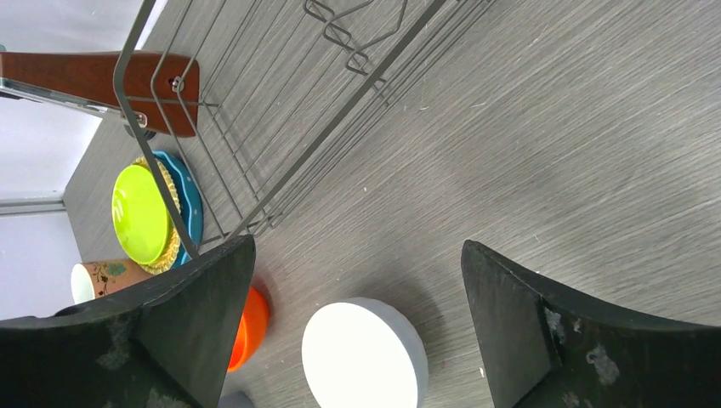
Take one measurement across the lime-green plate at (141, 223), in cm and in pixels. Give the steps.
Real size ~ 14.6 cm
Edges: (122, 172), (155, 259)
Size in the image = sqrt((155 - 122)**2 + (259 - 172)**2) = 93 px
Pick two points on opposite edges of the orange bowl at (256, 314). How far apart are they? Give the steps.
Real size ~ 7.7 cm
Edges: (243, 363), (261, 295)
Size in the image = sqrt((261 - 243)**2 + (363 - 295)**2) = 70 px
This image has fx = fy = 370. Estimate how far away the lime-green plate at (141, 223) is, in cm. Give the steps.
Distance from the camera = focal length * real size / size in the image = 370 * 14.6 / 93 = 58.1 cm
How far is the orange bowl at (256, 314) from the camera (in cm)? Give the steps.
Distance from the camera = focal length * real size / size in the image = 370 * 7.7 / 70 = 40.7 cm
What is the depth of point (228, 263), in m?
0.124
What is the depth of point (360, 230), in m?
0.372
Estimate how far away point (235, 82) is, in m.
0.462
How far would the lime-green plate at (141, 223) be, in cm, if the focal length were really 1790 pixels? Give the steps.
Distance from the camera = focal length * real size / size in the image = 1790 * 14.6 / 93 = 281.0 cm
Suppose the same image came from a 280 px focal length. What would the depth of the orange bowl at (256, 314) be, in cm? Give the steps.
Distance from the camera = focal length * real size / size in the image = 280 * 7.7 / 70 = 30.8 cm
